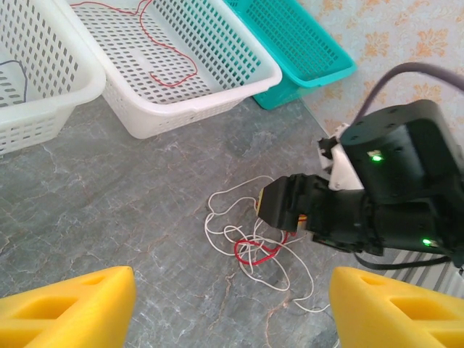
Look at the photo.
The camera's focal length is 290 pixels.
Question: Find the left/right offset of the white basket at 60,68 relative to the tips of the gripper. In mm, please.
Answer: left by 180 millimeters

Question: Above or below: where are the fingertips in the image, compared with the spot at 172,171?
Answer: below

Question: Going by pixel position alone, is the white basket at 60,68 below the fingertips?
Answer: no

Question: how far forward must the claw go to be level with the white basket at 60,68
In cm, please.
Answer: 24.2 centimeters

